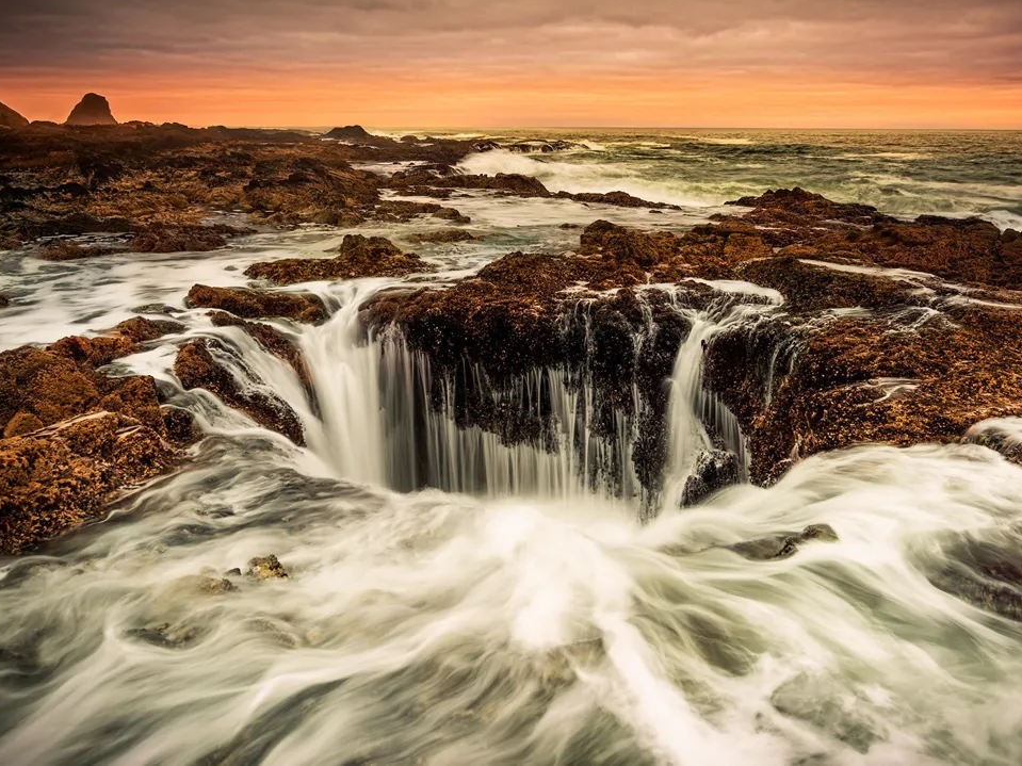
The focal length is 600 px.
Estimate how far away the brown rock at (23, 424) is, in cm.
502.3
